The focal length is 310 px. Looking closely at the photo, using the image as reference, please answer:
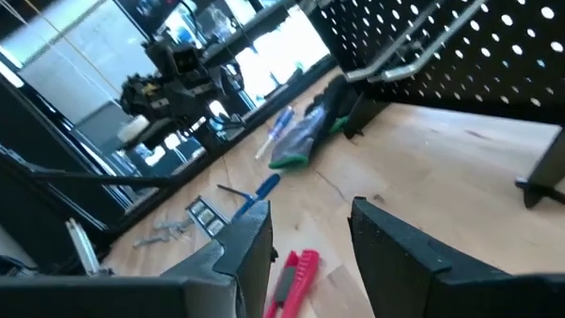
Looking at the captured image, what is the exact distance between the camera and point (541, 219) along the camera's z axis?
0.21m

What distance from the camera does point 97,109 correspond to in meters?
2.67

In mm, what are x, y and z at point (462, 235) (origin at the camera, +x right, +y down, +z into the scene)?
(140, 60, 234)

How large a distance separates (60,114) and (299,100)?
2.76 meters

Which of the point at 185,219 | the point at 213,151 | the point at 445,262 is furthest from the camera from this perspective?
the point at 213,151

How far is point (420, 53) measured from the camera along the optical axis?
0.30 m

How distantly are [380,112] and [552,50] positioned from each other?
0.25 m

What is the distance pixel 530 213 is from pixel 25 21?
10.888 ft

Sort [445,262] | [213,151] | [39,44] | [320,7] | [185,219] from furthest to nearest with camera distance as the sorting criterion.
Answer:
1. [39,44]
2. [213,151]
3. [185,219]
4. [320,7]
5. [445,262]

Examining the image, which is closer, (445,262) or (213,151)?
(445,262)

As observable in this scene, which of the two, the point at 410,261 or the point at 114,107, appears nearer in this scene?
the point at 410,261

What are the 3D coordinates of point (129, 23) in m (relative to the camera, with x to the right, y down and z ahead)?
(-1.277, -1.131, 2.533)

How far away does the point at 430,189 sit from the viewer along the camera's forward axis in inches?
11.31

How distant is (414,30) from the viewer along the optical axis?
0.945ft

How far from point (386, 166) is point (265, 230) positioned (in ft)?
0.96

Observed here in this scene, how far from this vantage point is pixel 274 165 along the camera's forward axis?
1.582 ft

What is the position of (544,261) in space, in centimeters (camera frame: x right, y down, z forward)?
(16.6, 6.5, 19.0)

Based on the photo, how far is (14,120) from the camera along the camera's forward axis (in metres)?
2.25

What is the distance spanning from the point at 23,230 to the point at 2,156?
2.00 metres

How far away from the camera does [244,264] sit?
0.210ft

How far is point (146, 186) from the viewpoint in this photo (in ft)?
2.41

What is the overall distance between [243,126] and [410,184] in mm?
526

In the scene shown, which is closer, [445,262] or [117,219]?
[445,262]
